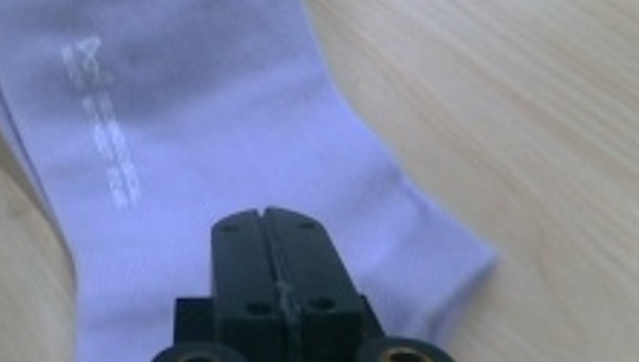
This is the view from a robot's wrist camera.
The sock @ (x=174, y=65) is how far from the camera? Tell me briefly.
0.170 m or so.
Judge whether the surface at (x=383, y=279) lies more than 0.21 m away from the camera.
No
What is the depth value of the surface at (x=137, y=169)? Tell me briefly.
Roughly 0.159 m from the viewpoint.
camera to the surface at (x=284, y=195) distance pls
Tell me briefly.
Close to 0.161 m.
Which object has the greater depth, the surface at (x=354, y=44) or the surface at (x=287, y=314)? Answer in a sentence.
The surface at (x=354, y=44) lies farther out.
